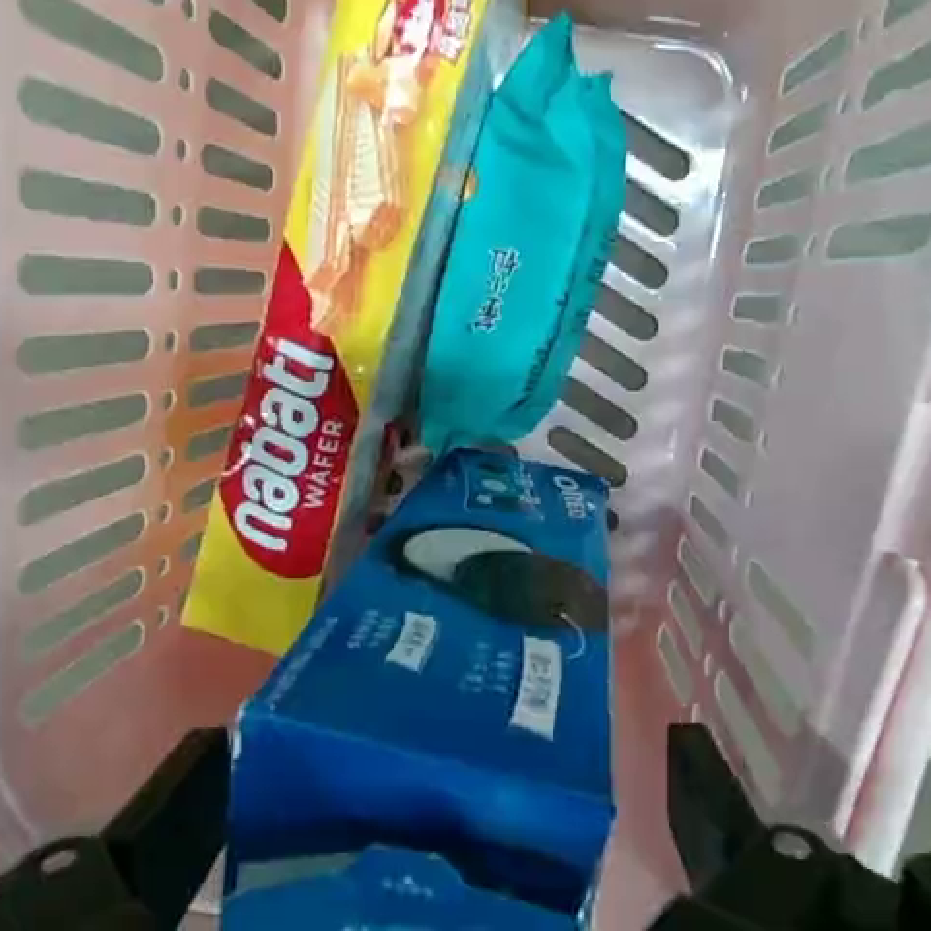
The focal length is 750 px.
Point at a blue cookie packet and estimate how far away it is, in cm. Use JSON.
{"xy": [439, 738], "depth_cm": 11.6}
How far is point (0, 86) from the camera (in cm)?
13.6
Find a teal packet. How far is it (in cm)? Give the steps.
Location: (524, 270)
Edges: (480, 444), (578, 67)
Size in the image = √((578 - 480)² + (444 - 67)²) = 390 px
Physical size ≈ 11.0 cm
Depth = focal length · physical size / size in the image = 750 · 11.0 / 390 = 21.2 cm
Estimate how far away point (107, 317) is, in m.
0.18
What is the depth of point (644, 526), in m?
0.28
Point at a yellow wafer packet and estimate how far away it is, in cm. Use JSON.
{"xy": [330, 369], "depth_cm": 18.1}
